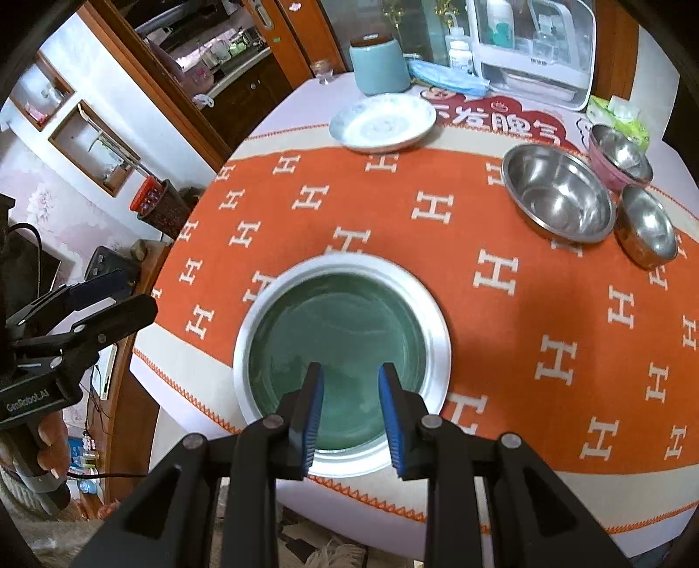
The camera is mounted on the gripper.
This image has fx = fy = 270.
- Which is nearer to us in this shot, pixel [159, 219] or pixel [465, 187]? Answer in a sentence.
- Of pixel [465, 187] and pixel [159, 219], the one nearer the lens is pixel [465, 187].
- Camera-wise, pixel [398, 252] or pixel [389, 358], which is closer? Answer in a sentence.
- Of pixel [398, 252] and pixel [389, 358], the one in front from the camera's view is pixel [389, 358].
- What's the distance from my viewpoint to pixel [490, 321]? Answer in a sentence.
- Pixel [490, 321] lies at roughly 23.4 cm from the camera.
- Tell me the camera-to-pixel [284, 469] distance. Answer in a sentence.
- The distance from the camera to pixel [284, 469] is 6.4 cm.
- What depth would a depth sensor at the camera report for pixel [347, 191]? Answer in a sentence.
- Relative to the camera, pixel [347, 191] sits at a depth of 34.7 cm.
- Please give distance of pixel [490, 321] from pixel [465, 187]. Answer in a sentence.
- The 3D distance between pixel [490, 321] and pixel [465, 187] comes to 17.7 cm.
